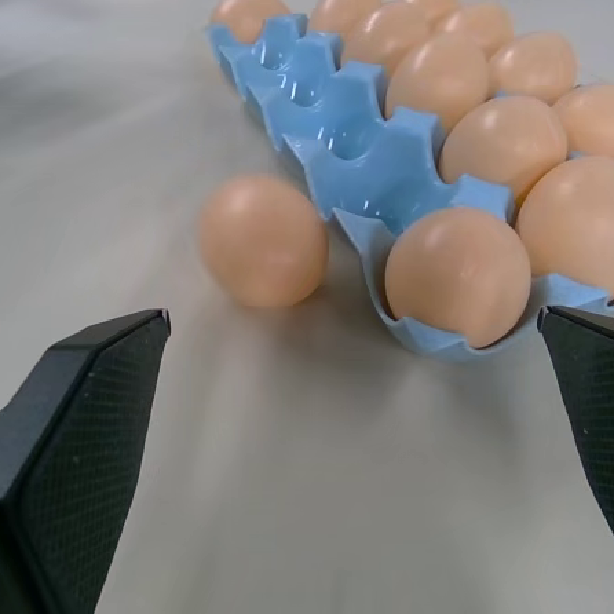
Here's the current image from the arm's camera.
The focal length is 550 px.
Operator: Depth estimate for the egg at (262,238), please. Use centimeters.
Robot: Roughly 16.3 cm from the viewpoint.
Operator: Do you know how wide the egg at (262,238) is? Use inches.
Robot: It measures about 1.7 in.
